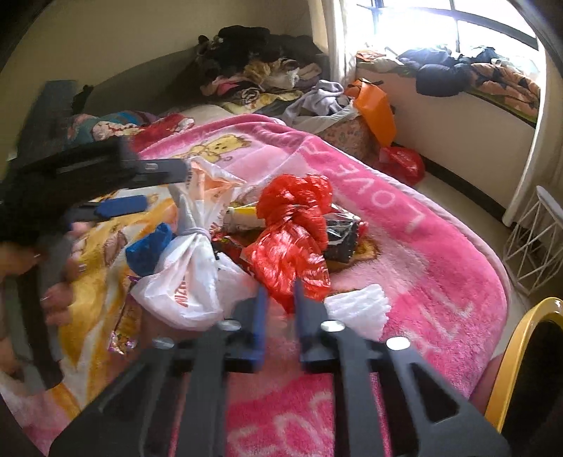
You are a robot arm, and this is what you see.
What's the range from the camera to the crumpled red plastic bag located at (296, 239) (mm)? Answer in JSON. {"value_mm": 163}
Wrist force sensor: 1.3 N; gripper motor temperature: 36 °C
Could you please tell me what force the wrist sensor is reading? The wrist force sensor is reading 1.3 N.
Camera distance of the surface at (427, 358) (mm)? Answer in JSON. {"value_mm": 120}
What's the camera-distance offset of the surface at (165, 94) beyond the knotted white plastic bag located at (192, 281) (mm)? Answer in JSON. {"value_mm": 1294}
Taking depth into account, what's the distance between the knotted white plastic bag located at (192, 281) and the crumpled blue bag located at (150, 251) (mm)? Answer in JSON. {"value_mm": 55}
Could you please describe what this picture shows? A robot gripper is positioned over a bed or couch with a pink patterned cover, on which plastic bags and packets are piled, with heaps of clothes and a window in the background.
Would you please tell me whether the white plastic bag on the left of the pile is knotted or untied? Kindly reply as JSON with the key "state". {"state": "knotted"}
